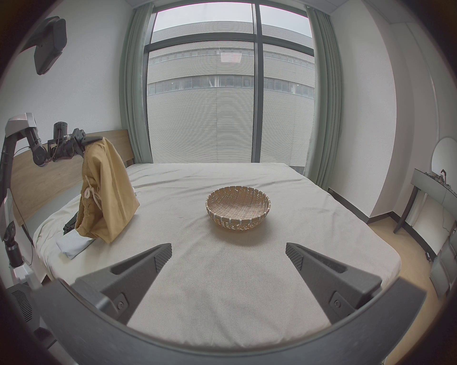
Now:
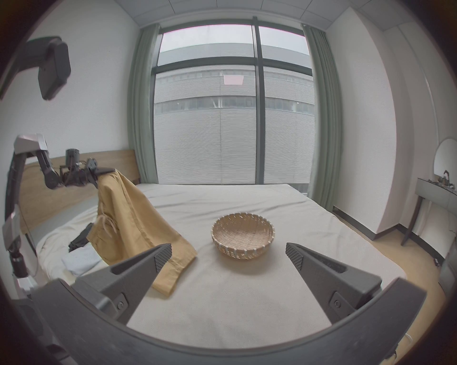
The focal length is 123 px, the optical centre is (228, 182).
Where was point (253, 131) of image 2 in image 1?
[250, 111]
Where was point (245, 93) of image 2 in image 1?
[243, 73]
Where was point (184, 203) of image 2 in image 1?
[179, 180]
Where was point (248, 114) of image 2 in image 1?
[245, 94]
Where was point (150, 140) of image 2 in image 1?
[144, 119]
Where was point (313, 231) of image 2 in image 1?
[308, 207]
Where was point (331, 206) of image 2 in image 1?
[326, 187]
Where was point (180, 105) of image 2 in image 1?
[174, 83]
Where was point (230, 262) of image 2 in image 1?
[225, 233]
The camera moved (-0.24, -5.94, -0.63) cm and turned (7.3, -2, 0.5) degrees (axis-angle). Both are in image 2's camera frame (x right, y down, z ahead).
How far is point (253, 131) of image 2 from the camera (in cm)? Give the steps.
Same point in image 1: (250, 111)
Lens distortion: too large to triangulate
Estimated depth ~ 148.4 cm
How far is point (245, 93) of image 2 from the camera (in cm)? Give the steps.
Same point in image 1: (243, 73)
Lens distortion: too large to triangulate
Estimated depth ~ 136.1 cm
